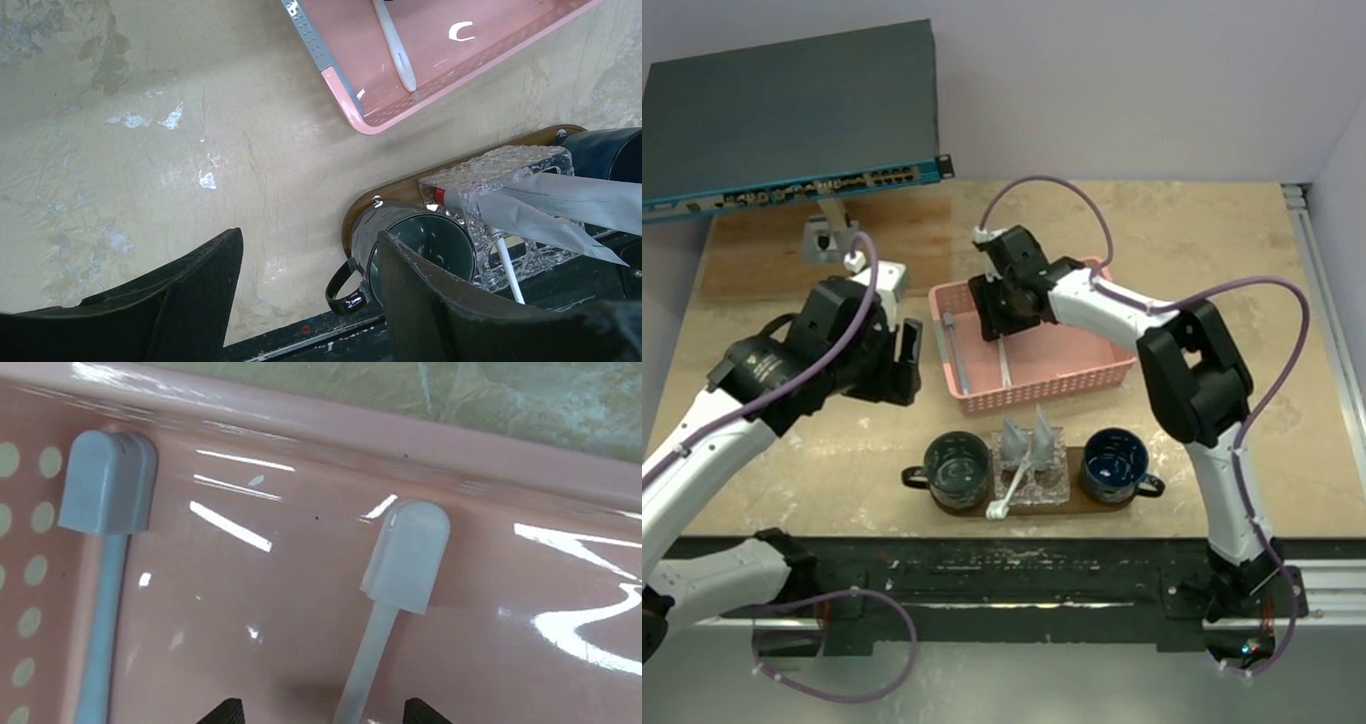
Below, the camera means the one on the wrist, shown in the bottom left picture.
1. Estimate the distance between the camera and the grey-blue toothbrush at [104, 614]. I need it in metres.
0.170 m
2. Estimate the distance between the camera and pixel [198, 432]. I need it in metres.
0.160 m
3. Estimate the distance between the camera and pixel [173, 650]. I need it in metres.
0.173 m
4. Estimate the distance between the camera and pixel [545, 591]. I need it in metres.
0.152 m
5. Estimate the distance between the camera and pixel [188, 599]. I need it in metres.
0.170 m
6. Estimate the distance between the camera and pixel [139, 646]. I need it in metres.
0.175 m
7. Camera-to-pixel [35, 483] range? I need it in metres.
0.143 m
